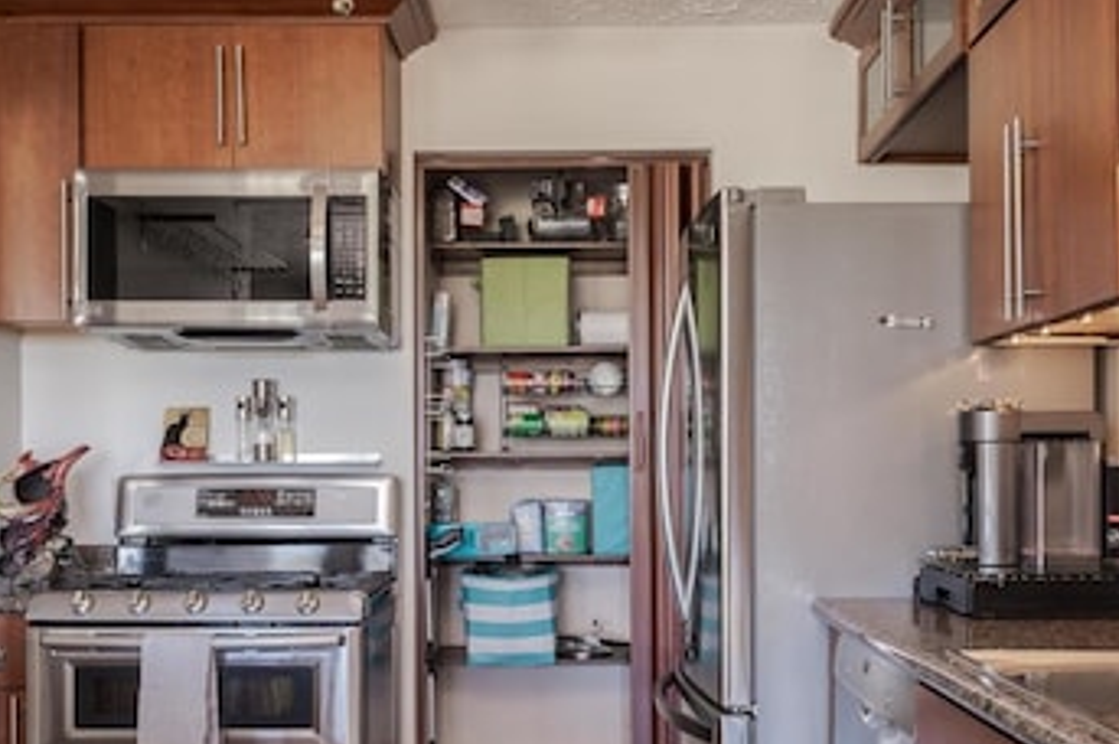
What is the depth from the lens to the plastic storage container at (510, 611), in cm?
339.6
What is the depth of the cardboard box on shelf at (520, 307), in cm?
345.9
